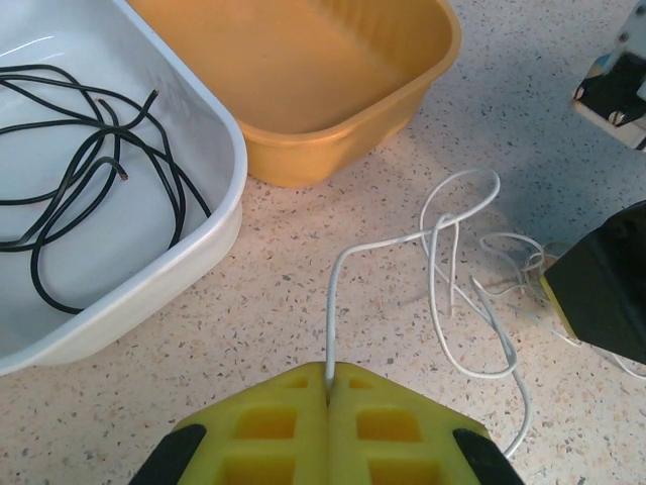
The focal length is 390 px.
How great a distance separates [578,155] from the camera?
0.931 ft

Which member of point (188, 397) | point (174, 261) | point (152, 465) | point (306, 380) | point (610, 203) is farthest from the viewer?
point (610, 203)

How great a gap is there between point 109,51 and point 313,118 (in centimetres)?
14.7

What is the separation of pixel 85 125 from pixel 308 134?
164 millimetres

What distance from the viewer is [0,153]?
0.798 ft

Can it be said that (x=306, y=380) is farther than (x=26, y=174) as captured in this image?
No

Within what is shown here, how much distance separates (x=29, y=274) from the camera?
0.214 metres

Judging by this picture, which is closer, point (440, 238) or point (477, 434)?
point (477, 434)

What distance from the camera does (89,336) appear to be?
0.164 m

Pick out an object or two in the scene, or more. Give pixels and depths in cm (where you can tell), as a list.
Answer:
- black cable (180, 182)
- speckled table (283, 303): 22.3 cm
- smooth orange tray (303, 152): 20.1 cm
- whitish cable (436, 237)

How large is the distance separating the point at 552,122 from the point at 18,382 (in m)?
0.378

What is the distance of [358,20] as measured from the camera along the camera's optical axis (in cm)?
29.6

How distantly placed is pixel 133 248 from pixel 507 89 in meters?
0.292

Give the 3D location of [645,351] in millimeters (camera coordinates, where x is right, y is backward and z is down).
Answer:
(132, -159, 45)

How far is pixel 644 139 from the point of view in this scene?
154 millimetres

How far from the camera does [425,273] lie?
0.237 meters

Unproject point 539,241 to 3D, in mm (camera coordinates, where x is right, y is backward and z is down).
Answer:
(140, -251, 0)

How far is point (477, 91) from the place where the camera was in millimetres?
302
